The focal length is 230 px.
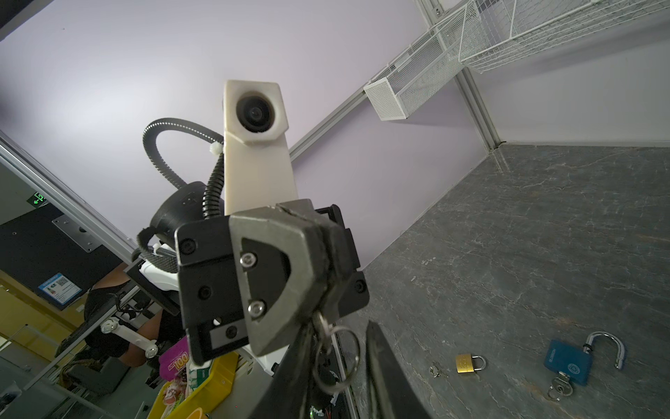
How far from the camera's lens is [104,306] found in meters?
0.738

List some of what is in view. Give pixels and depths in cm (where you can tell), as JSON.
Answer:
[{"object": "blue padlock", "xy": [567, 362], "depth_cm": 29.1}, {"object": "wire key ring", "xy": [356, 353]}, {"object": "brass padlock", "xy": [466, 364], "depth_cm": 36.2}, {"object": "worktop", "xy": [544, 235], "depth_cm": 43.9}, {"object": "green exit sign", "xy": [37, 198]}, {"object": "small loose key", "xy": [436, 370], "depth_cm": 39.1}]

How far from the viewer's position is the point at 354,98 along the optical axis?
0.648 meters

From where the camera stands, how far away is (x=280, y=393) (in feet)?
0.203

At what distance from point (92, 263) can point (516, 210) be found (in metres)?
1.117

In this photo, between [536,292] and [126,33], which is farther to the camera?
[126,33]

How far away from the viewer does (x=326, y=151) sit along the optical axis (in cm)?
67.7

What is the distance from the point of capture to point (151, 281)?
0.380 m

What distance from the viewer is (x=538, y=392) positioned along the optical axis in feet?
0.979

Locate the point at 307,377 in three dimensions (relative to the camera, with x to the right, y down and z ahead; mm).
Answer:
(-10, 53, 75)

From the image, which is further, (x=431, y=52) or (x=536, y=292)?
(x=431, y=52)

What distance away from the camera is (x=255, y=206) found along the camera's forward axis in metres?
0.151

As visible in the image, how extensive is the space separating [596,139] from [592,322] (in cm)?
42.1

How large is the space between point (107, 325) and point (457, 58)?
1211mm

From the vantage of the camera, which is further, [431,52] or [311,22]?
[431,52]

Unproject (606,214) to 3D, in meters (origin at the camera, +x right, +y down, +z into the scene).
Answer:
(0.455, 0.020, 0.399)

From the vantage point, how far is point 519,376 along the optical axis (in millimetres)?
321

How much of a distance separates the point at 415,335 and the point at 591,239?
33.4 centimetres
